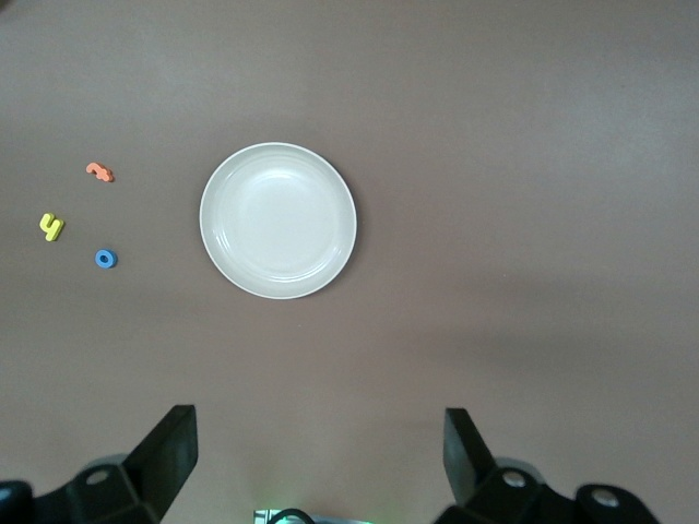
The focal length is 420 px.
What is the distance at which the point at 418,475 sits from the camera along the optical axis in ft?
2.095

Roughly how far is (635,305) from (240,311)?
0.535 m

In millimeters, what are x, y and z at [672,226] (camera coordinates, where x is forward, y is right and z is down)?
(535, 409, -48)

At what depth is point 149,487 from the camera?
0.115 meters

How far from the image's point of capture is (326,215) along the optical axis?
1.780ft

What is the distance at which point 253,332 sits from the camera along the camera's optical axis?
0.595 metres

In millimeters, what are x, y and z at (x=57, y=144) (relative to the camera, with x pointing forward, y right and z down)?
(545, -384, -155)

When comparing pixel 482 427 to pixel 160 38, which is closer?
pixel 160 38

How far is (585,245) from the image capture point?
54.6cm

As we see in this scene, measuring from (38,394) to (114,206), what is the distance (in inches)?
12.82

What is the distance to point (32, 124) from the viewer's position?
21.26 inches

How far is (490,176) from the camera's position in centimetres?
53.1

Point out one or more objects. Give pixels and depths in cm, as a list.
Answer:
- beige plate [280,221]: 54.9 cm

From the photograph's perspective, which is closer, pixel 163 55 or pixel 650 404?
pixel 163 55

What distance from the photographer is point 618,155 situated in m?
0.518

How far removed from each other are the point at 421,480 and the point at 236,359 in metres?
0.335

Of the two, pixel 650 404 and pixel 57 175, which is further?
pixel 650 404

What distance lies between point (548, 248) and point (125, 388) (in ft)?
2.083
